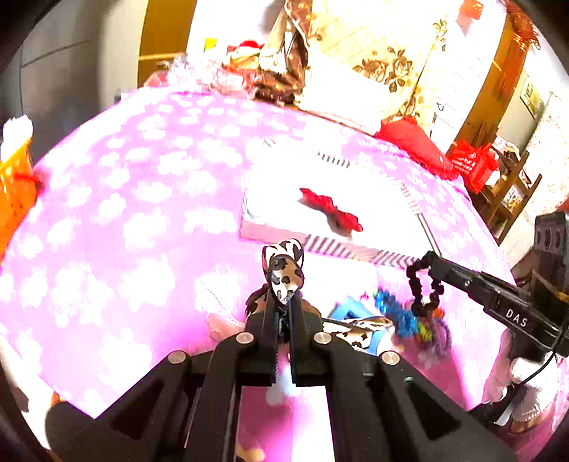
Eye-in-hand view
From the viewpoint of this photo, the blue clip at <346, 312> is 211 millimeters away.
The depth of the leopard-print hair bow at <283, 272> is 108 millimeters.
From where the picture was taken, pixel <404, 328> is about 223 millimeters away.
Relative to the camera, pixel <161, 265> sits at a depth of 213 millimeters.
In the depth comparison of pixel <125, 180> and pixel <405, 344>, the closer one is pixel <405, 344>.
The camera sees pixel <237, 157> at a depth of 376 millimeters.
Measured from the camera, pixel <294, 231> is 247 millimeters away.
